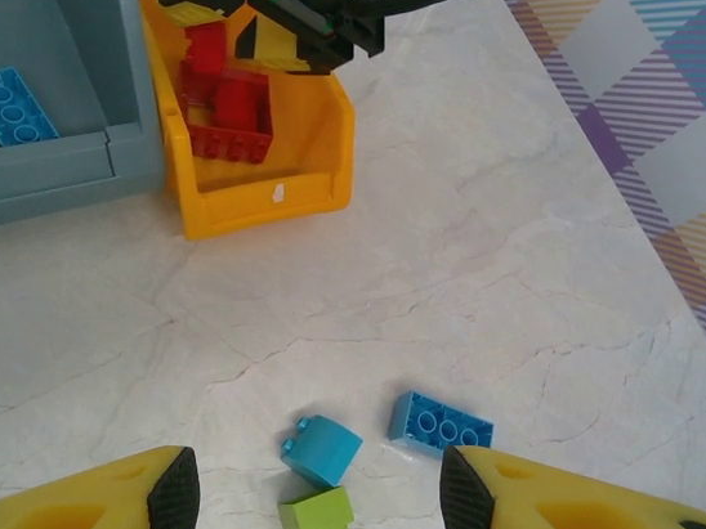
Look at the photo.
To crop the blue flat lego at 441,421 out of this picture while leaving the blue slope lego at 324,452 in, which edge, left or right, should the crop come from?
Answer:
Right
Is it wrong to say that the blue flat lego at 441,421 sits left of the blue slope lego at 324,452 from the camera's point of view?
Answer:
Yes
